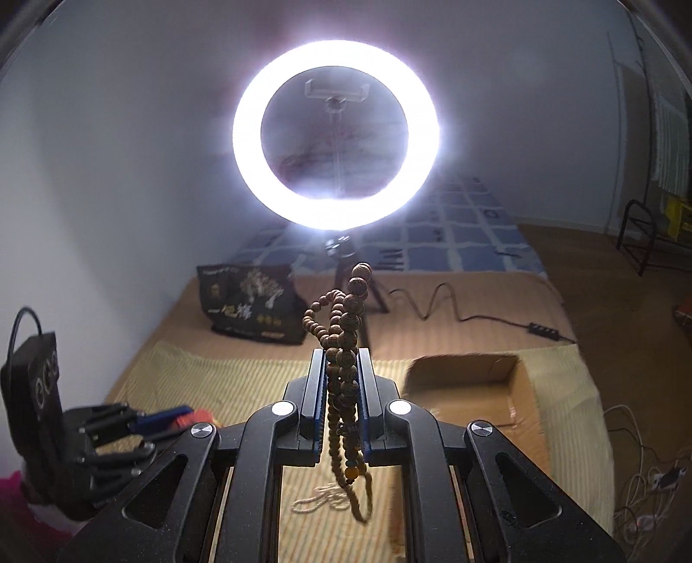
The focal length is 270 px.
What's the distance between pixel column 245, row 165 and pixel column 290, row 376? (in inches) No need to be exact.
13in
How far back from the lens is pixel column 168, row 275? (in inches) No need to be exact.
25in
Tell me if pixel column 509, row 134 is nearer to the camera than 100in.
yep
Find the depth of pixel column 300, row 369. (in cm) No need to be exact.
44cm
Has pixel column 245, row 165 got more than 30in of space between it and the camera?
nope
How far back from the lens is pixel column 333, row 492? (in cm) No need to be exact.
26cm
